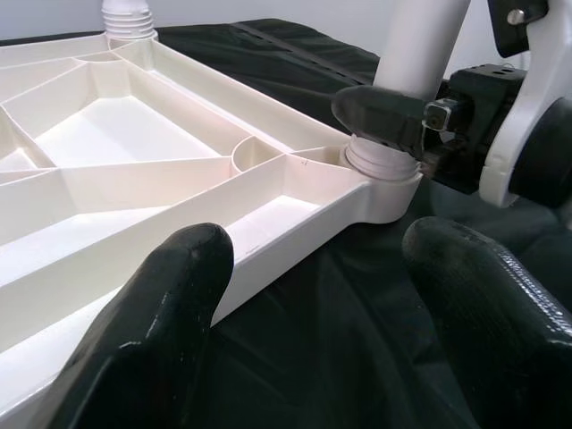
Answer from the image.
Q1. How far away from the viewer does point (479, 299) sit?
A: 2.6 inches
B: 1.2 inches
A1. A

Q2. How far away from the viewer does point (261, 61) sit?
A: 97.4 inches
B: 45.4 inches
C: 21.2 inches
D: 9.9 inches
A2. C

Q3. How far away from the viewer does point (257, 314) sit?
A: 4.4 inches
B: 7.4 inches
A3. B

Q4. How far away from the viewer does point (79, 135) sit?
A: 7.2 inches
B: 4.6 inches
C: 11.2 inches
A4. C

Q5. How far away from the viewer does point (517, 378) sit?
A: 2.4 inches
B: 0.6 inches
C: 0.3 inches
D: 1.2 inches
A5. A

